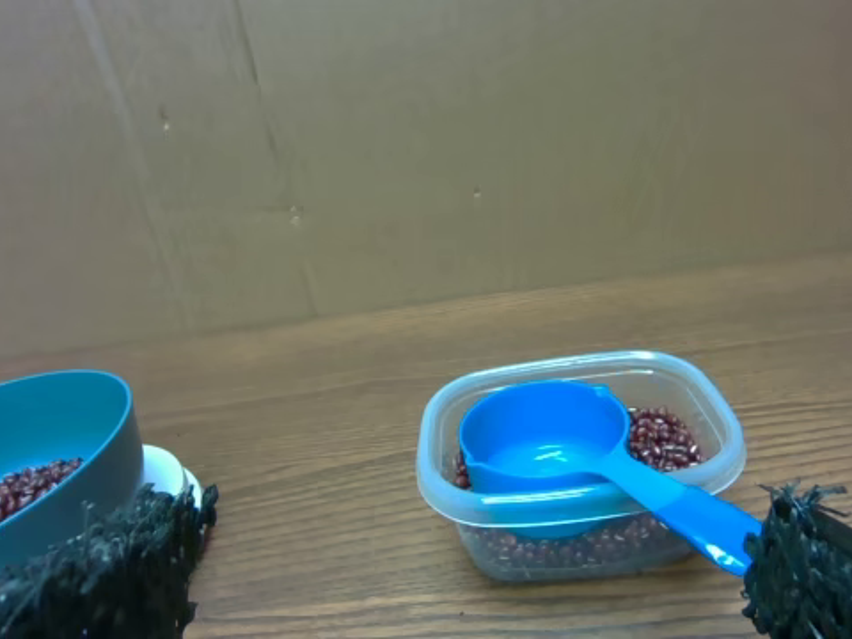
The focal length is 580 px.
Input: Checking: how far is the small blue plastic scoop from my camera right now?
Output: 33.7 cm.
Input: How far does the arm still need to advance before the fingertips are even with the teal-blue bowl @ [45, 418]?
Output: 22.5 cm.
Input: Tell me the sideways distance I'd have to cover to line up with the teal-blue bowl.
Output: 27.6 cm to the left.
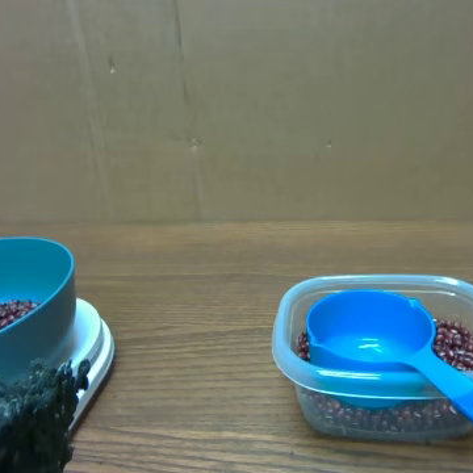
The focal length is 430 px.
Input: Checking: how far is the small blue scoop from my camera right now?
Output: 33.2 cm.
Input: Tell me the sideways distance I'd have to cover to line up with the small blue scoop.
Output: 6.4 cm to the right.
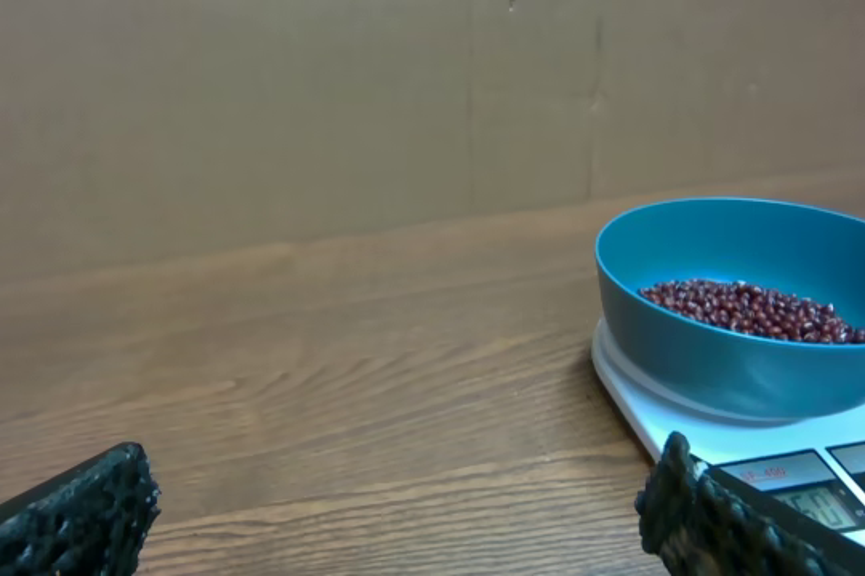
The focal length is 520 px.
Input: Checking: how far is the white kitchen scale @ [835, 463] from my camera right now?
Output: 25.9 cm.
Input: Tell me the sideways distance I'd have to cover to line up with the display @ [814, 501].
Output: 19.4 cm to the right.
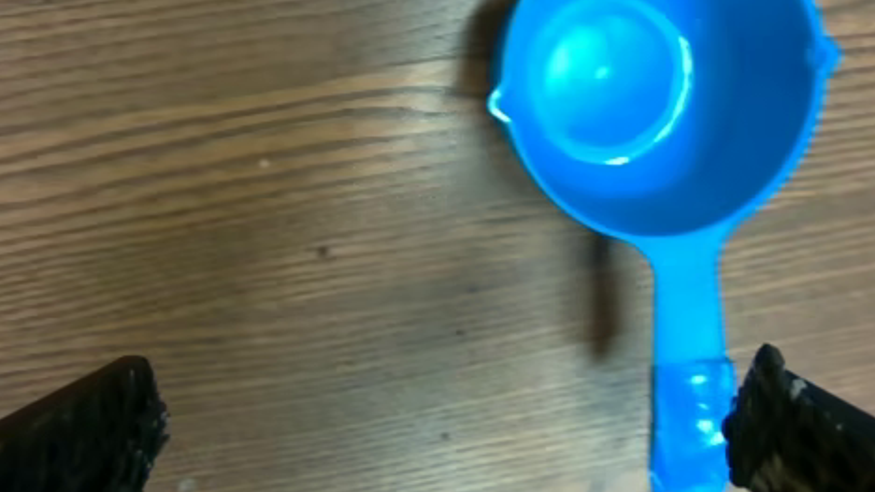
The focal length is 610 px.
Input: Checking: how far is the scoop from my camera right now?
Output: 19.7 cm.
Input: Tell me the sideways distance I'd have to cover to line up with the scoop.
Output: 6.9 cm to the right.
